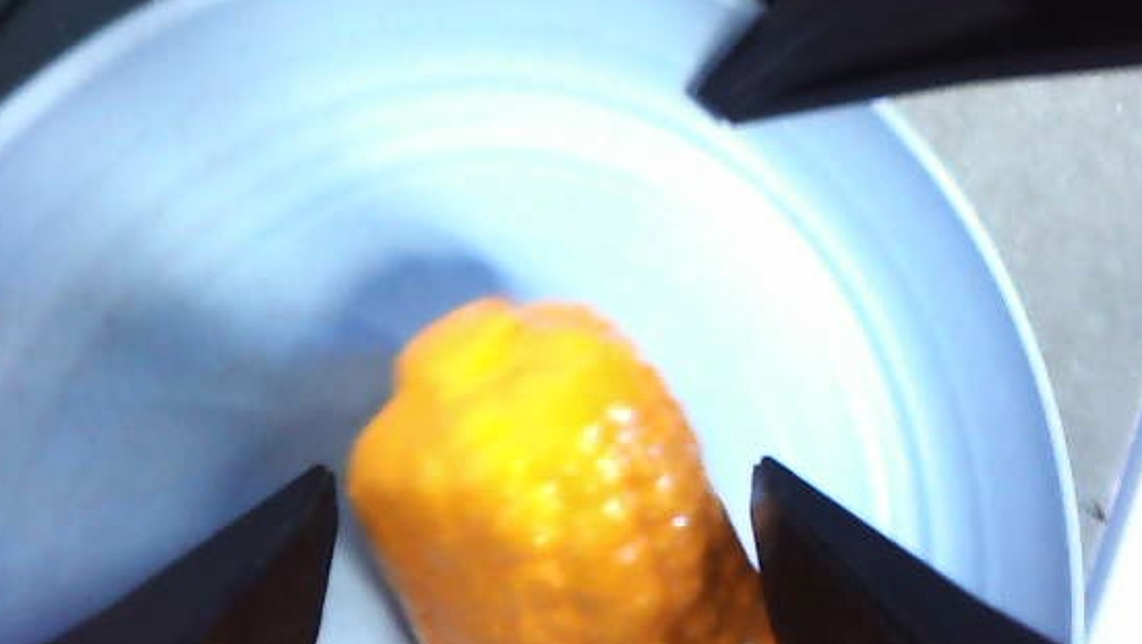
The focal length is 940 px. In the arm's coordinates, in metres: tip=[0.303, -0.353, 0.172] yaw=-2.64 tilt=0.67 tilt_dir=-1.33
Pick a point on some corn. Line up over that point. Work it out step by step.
Corn: pixel (574, 551)
Going straight down, the gripper lands at: (554, 488)
Gap right in the image ≈ 0.000 m
Gap up in the image ≈ -0.007 m
Image right, in the arm's axes = (cos(yaw), sin(yaw)) = (cos(-2.64), sin(-2.64)) = (-0.877, -0.481)
Image up, in the arm's axes = (-sin(yaw), cos(yaw)) = (0.481, -0.877)
Move = gap right · image right + gap up · image up = 0.000 · (-0.877, -0.481) + (-0.007) · (0.481, -0.877) = (-0.003, 0.006) m
New position = tip + move = (0.303, -0.353) + (-0.003, 0.006) = (0.300, -0.347) m
Length of the move = √((-0.003)² + 0.006²) = 0.007 m
Lined up before moving (within 0.02 m)? 0.007 < 0.02, so yes
